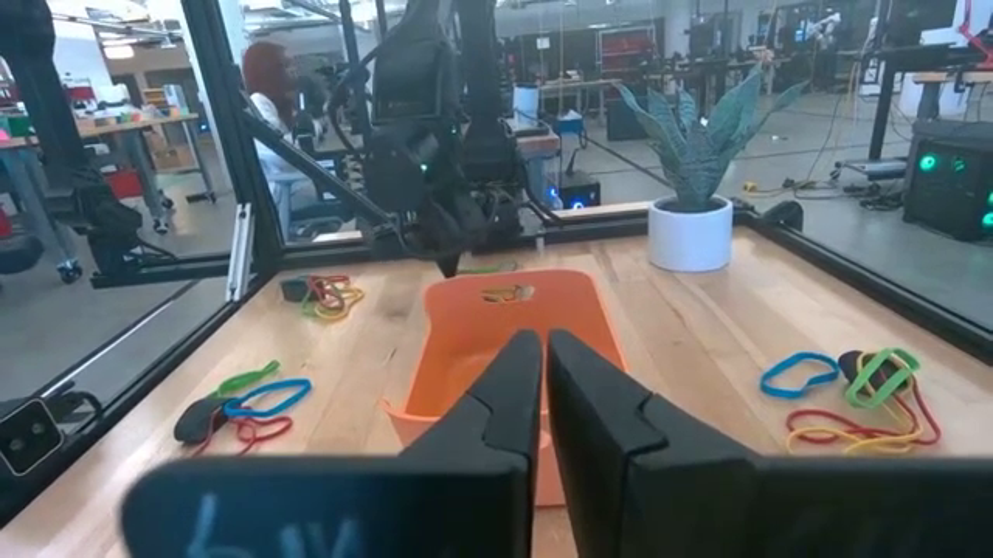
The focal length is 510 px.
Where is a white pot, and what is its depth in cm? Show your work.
Pixel: (688, 234)
Endpoints: (649, 234), (731, 234)
Size in pixels = 731 − 649 = 82 px
Actual size ≈ 9.4 cm
Depth = focal length × actual size / size in pixels = 510 × 9.4 / 82 = 58.5 cm
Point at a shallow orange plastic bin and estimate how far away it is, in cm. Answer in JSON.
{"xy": [481, 307], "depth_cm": 45.1}
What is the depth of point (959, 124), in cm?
275.4
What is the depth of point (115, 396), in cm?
46.5
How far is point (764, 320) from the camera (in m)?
0.485
